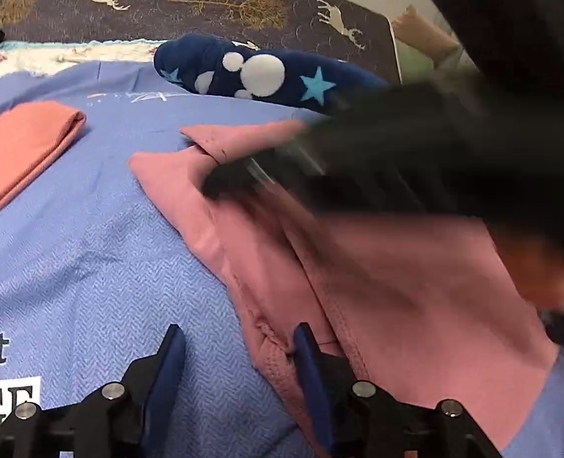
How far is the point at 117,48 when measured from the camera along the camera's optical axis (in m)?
0.608

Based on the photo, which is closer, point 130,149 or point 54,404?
point 54,404

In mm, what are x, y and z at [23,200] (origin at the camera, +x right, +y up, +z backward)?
(-213, 30, -188)

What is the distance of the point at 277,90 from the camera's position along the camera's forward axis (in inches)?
16.00

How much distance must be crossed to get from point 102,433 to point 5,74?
83.6 cm

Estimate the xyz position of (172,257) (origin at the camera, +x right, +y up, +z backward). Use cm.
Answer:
(-5.1, -1.3, -13.7)

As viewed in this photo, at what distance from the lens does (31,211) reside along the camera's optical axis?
17.4 centimetres

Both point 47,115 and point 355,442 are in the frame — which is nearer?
point 355,442

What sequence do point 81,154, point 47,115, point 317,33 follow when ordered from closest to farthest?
point 81,154, point 47,115, point 317,33

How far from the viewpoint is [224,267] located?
0.128 meters

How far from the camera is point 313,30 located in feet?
3.454

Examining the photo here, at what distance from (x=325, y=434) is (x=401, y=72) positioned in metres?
1.575

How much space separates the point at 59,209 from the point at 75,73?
0.527 meters

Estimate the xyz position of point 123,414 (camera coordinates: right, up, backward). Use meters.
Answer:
(-0.038, -0.045, -0.058)

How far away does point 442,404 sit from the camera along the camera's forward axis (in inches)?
2.63

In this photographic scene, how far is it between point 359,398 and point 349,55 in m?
1.336

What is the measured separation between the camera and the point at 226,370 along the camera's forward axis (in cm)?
10.2

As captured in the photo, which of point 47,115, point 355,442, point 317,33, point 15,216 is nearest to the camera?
point 355,442

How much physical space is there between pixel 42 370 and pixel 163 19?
108.7 centimetres

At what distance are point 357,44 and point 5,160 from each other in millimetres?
1336

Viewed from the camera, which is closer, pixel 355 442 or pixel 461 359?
pixel 355 442

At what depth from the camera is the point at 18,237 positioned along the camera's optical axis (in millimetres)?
155

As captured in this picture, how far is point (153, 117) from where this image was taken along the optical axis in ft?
0.887
